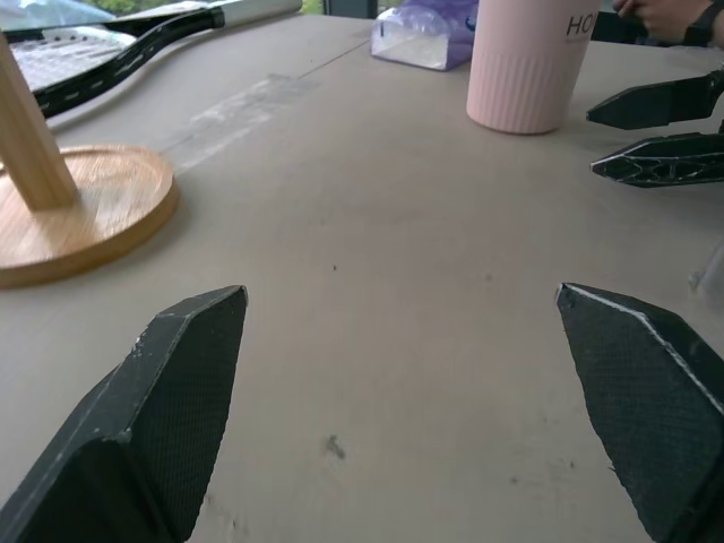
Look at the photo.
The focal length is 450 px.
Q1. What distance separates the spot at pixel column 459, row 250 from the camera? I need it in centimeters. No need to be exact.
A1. 21 cm

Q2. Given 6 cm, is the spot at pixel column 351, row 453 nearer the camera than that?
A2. no

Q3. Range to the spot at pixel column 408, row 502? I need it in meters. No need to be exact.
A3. 0.12 m

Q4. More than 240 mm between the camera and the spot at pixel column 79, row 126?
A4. yes

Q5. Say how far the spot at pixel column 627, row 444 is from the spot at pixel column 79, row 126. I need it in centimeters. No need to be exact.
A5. 38 cm

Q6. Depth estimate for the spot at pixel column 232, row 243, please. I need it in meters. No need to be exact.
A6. 0.21 m

